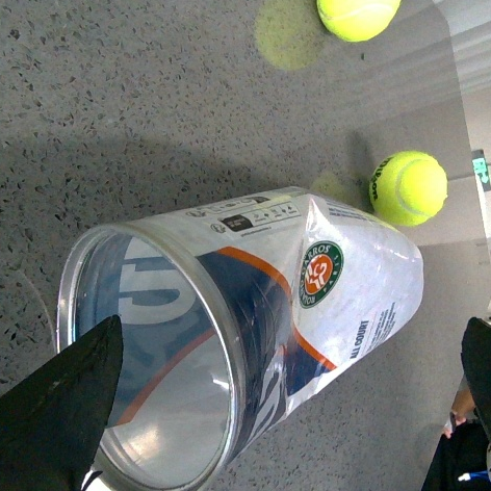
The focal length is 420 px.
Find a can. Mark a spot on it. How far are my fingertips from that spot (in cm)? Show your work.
Where the fingertips would meet: pixel (286, 334), depth ≈ 10.2 cm
Can: pixel (233, 344), depth ≈ 10.4 cm
Ahead = object depth - fingertip depth = 10.4 - 10.2 = 0.2 cm
Right of the fingertips ≈ -1.3 cm
Down from the fingertips ≈ 0.3 cm
Straight-line distance = sqrt(ahead^2 + right^2 + down^2) = sqrt(0.2^2 + (-1.3)^2 + 0.3^2) = 1.3 cm
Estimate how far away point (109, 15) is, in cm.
17.3
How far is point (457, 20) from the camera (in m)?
0.936
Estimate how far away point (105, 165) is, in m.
0.162
